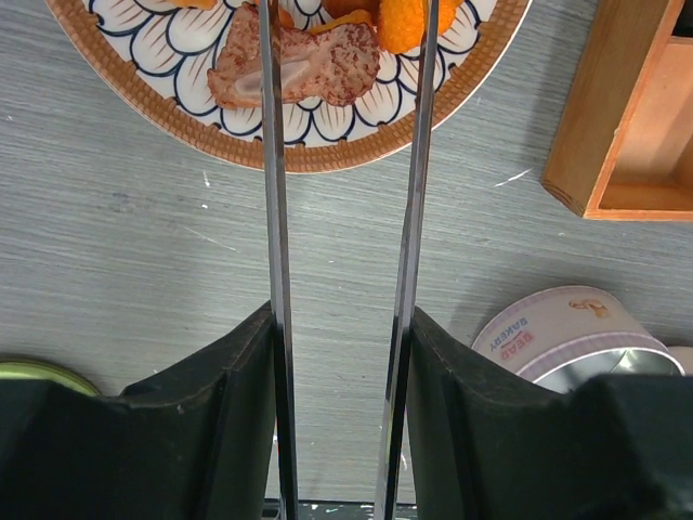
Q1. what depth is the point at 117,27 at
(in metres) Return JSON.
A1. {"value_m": 0.181}

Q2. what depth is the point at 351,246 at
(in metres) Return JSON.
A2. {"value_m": 0.281}

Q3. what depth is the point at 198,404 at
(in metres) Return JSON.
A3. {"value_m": 0.064}

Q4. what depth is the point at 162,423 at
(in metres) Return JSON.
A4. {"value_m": 0.052}

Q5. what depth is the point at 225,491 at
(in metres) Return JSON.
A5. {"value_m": 0.079}

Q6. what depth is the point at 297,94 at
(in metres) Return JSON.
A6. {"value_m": 0.192}

